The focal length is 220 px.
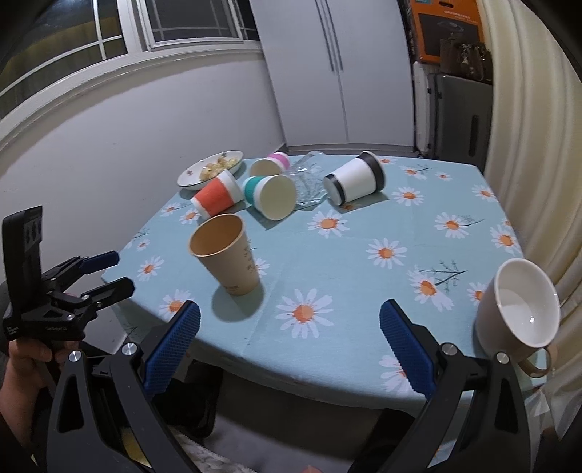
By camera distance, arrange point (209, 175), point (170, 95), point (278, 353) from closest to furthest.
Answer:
point (278, 353) < point (209, 175) < point (170, 95)

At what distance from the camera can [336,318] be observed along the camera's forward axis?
0.752 ft

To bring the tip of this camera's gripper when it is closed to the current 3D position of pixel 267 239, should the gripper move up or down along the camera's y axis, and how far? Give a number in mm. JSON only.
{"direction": "up", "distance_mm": 41}

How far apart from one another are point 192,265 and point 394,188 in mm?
387

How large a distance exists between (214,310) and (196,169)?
0.523 meters

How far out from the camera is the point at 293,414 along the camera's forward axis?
480mm

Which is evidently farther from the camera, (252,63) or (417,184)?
(252,63)

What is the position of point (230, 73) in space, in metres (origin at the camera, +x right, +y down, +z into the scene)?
(-0.340, -0.996, 1.007)

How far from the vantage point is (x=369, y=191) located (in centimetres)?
35.7

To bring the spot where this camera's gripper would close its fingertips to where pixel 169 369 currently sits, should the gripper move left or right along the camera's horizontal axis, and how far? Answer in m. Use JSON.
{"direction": "left", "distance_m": 0.050}

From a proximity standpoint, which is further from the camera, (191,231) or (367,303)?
(191,231)

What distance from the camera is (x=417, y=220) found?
30.7 cm

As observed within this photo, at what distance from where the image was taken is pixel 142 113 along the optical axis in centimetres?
62.3

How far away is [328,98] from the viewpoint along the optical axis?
1.329m

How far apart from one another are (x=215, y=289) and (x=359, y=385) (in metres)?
0.220

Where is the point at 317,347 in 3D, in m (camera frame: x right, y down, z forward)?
(0.030, 0.108, 0.210)

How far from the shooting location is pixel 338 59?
1088mm

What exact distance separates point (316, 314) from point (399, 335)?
15.9 cm

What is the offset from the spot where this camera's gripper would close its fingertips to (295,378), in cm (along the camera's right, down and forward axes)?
(0.6, 9.9, 6.4)

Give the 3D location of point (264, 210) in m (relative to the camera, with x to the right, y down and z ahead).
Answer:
(-0.037, -0.051, 0.355)

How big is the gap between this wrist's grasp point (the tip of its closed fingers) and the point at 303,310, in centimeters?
12.6

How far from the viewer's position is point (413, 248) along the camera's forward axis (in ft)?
0.894

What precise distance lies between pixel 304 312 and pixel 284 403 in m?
0.457

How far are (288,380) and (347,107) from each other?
5.331 feet

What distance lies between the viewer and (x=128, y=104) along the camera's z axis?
552 millimetres

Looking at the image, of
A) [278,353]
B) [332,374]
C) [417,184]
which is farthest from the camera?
[417,184]
